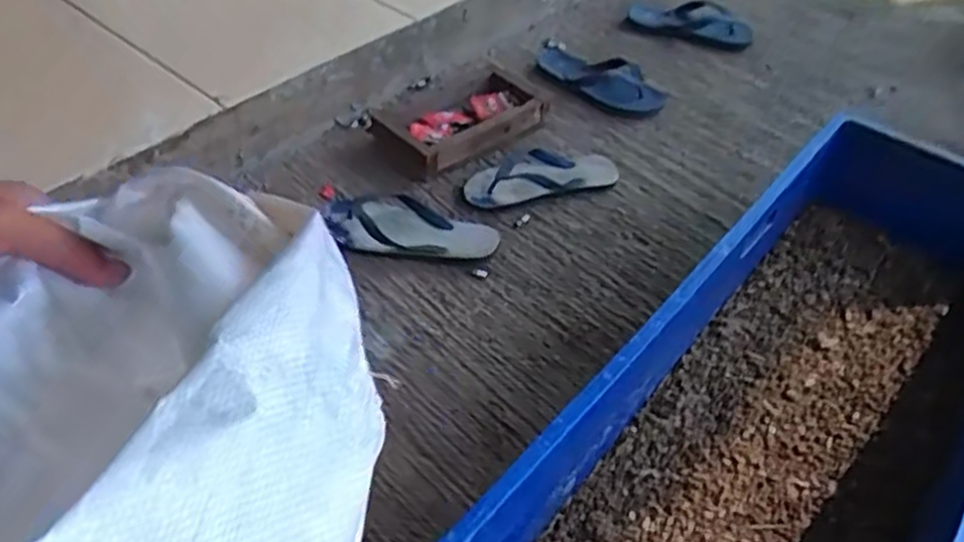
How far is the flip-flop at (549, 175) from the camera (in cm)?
125.6
